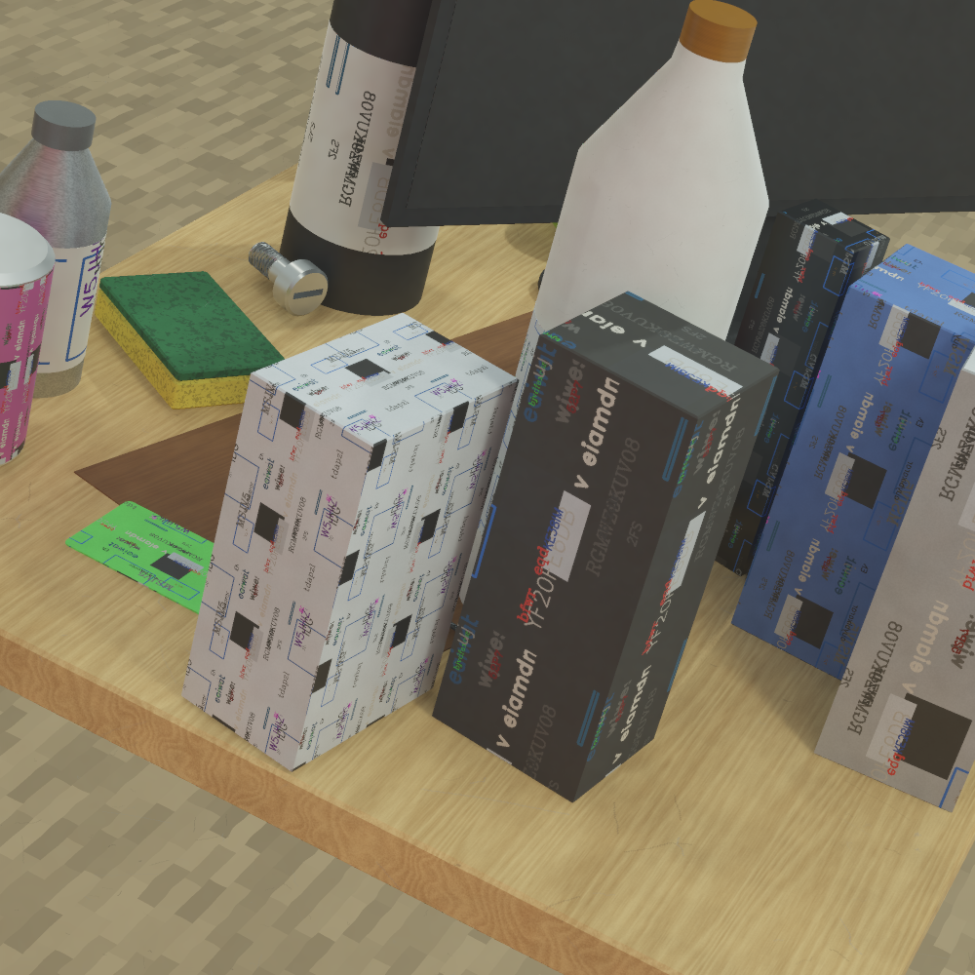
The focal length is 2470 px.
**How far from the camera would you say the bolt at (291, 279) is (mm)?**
1388 millimeters

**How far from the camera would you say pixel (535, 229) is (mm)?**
1583 millimeters

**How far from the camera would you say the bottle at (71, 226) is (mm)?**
1214 millimeters

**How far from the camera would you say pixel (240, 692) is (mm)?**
1055 millimeters

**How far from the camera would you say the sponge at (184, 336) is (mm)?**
1302 millimeters

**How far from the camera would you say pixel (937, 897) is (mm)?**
1087 millimeters

